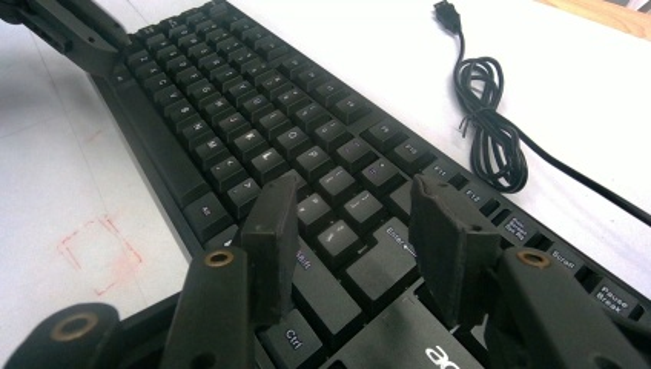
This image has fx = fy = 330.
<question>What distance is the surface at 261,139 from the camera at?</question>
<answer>About 181mm.</answer>
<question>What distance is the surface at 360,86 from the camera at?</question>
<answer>About 239mm.</answer>
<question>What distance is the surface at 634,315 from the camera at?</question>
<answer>About 121mm.</answer>
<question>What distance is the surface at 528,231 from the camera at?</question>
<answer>About 139mm.</answer>
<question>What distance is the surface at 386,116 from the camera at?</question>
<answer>About 190mm.</answer>
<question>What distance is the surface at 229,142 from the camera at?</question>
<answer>About 186mm.</answer>
